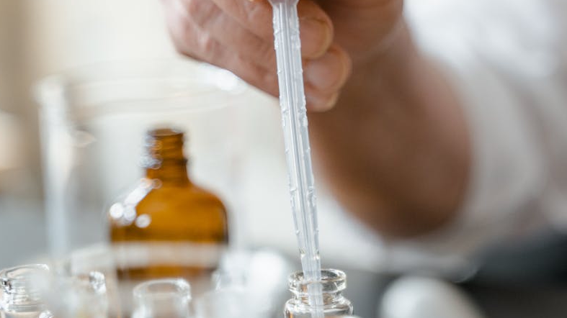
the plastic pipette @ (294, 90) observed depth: 519 millimeters.
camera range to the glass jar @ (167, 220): 650 millimeters.
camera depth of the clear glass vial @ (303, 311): 463 millimeters.
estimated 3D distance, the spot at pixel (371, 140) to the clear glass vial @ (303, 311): 431 millimeters.
